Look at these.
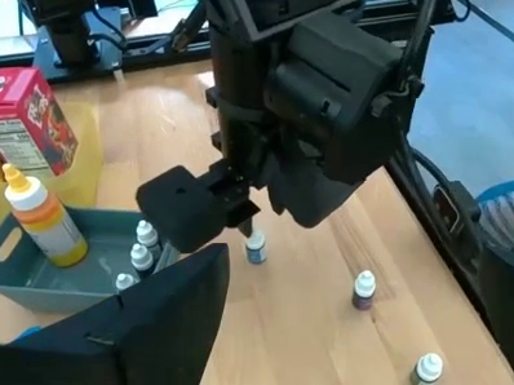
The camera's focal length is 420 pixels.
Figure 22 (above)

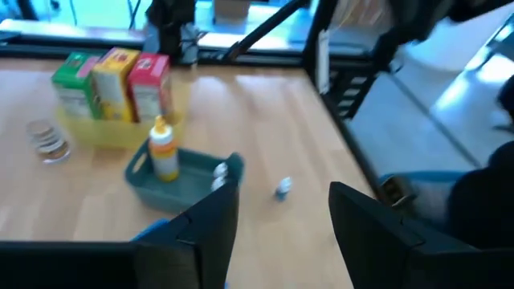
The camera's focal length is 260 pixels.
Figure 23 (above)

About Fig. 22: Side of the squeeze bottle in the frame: left.
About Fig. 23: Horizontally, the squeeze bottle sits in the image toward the left.
